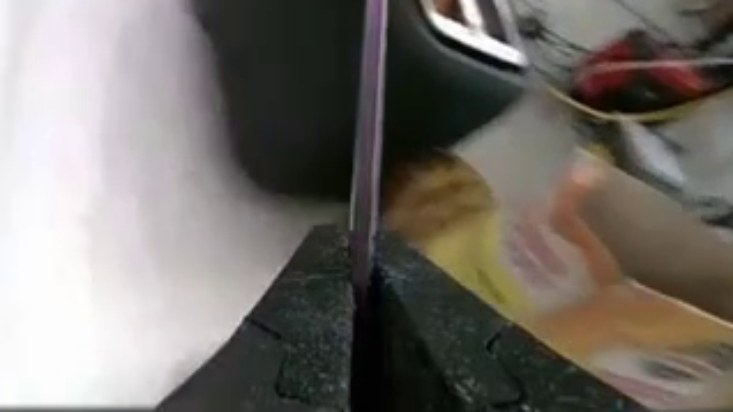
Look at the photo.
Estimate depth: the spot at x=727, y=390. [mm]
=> The estimated depth of the spot at x=727, y=390 from the camera is 338 mm.
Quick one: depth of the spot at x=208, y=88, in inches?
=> The distance between the lens and the spot at x=208, y=88 is 21.5 in.
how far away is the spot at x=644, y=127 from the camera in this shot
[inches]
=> The range from the camera to the spot at x=644, y=127 is 137.4 in.
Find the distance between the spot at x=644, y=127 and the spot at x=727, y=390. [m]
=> Straight-line distance, the spot at x=644, y=127 to the spot at x=727, y=390: 3.364 m.
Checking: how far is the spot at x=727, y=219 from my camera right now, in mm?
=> The spot at x=727, y=219 sits 3231 mm from the camera.
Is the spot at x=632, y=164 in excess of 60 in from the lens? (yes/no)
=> Yes
